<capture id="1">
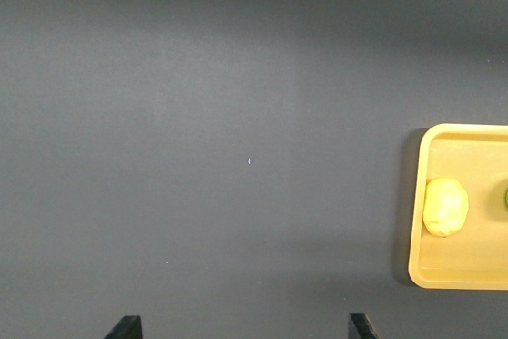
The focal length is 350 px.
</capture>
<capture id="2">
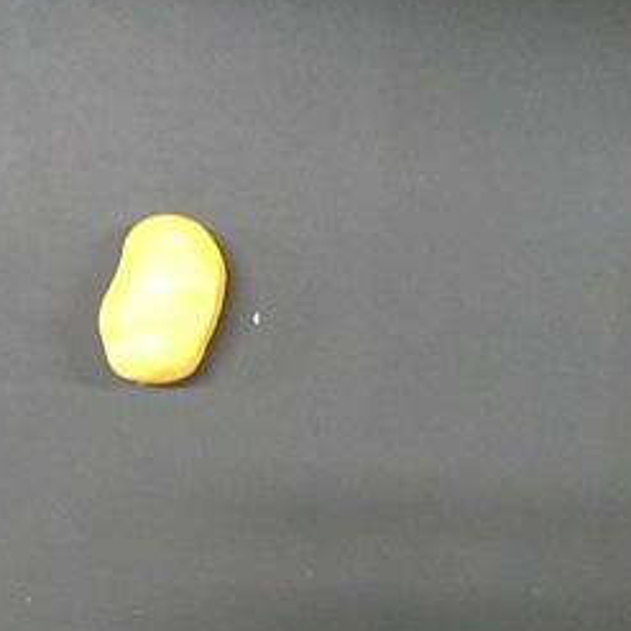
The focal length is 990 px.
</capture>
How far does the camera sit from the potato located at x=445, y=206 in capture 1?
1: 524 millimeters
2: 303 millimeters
1
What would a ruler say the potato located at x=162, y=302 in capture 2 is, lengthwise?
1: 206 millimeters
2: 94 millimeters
2
